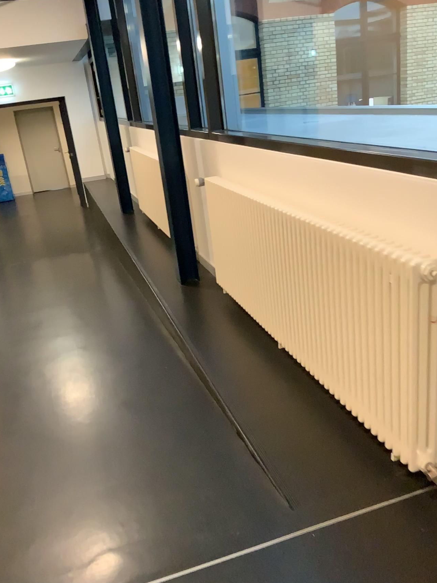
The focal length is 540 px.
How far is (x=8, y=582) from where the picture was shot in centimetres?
174

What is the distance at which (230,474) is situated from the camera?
2.11 meters

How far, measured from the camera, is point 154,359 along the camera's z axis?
132 inches

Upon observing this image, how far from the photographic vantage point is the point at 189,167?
14.1 ft

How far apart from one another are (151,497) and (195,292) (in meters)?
2.12

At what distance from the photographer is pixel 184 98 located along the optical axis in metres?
4.14

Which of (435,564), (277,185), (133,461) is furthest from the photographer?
(277,185)

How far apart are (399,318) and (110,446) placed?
140 centimetres

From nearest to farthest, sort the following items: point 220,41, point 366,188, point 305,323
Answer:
1. point 366,188
2. point 305,323
3. point 220,41

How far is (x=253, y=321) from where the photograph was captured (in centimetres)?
335

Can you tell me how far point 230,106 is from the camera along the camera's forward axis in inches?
145

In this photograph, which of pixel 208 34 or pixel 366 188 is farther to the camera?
pixel 208 34

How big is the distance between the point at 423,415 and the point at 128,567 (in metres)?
1.07

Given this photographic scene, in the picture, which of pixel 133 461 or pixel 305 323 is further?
pixel 305 323

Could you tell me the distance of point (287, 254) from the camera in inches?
98.9

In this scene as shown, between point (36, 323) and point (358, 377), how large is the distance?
3003 mm

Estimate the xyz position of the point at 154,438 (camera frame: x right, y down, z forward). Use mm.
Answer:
(-290, 664, 2452)

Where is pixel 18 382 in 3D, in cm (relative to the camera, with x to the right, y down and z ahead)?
(-121, 55, 329)

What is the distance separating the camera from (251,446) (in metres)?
2.25

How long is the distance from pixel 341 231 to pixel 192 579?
128 cm

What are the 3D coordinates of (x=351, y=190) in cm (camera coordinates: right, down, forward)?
(50, -38, 205)

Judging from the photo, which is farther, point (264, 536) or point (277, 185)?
point (277, 185)

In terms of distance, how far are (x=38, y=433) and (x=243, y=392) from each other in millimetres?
1015
